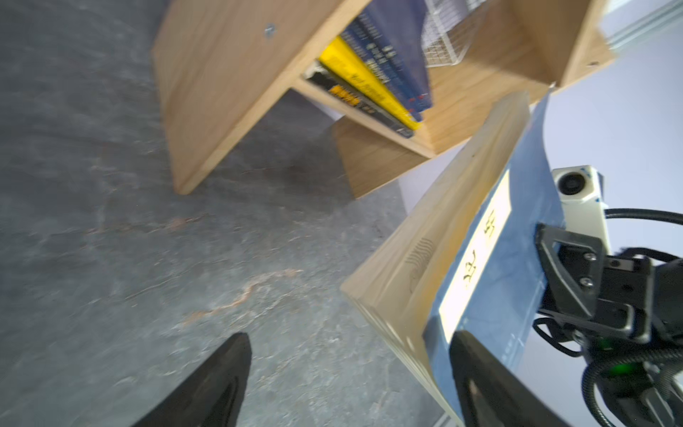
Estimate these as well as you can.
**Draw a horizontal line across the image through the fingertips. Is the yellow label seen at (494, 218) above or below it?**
Above

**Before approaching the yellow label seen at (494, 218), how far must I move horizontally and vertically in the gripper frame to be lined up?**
Right: 8.8 centimeters, up: 2.1 centimeters

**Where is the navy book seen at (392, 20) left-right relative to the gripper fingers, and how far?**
Right: 4.6 centimeters

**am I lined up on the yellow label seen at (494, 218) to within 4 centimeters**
No

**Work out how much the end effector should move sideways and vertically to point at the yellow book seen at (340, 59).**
Left: 0.2 centimeters, up: 10.1 centimeters

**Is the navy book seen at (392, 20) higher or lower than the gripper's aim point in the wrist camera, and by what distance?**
Up: 13.5 centimeters

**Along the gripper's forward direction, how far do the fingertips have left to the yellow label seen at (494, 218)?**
6.1 centimeters

